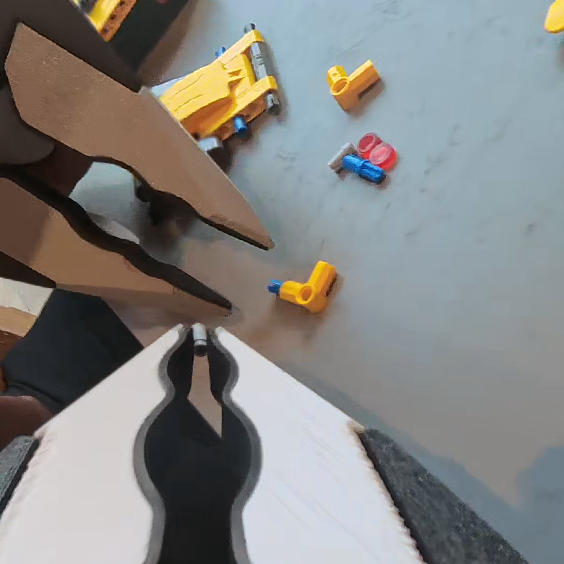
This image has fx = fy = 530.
Input: From where this photo was taken, how far away is the surface at (194, 120)?
Output: I'd estimate 24.6 centimetres.
Input: Now determine: the surface at (438, 324) or the surface at (368, 84), which is farther from the camera?
Output: The surface at (368, 84) is more distant.
Input: camera to the surface at (107, 65) distance pls
Output: About 17.0 centimetres from the camera.
